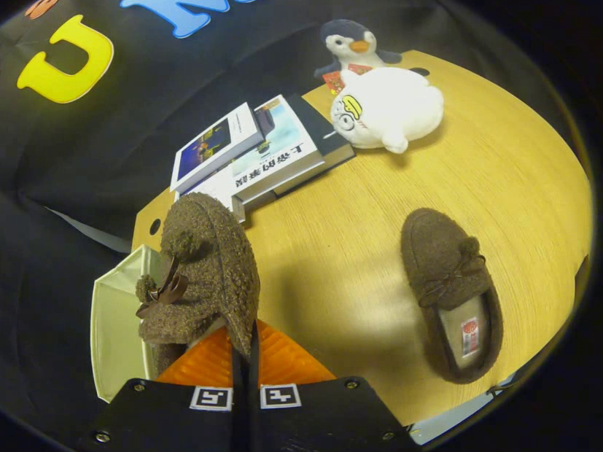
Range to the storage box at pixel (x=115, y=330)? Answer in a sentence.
It's about 28.8 cm away.
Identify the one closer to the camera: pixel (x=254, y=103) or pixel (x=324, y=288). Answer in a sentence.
That's pixel (x=324, y=288).
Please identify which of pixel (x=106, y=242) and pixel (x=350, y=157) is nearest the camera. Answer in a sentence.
Pixel (x=350, y=157) is nearer the lens.
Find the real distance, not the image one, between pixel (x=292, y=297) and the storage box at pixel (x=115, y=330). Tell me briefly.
Approximately 32.5 cm.
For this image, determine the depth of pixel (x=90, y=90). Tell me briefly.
Close to 35.7 cm.
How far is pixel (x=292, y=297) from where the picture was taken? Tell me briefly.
Depth: 33.1 cm.
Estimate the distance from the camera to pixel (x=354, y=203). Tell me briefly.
Maybe 35.3 cm.
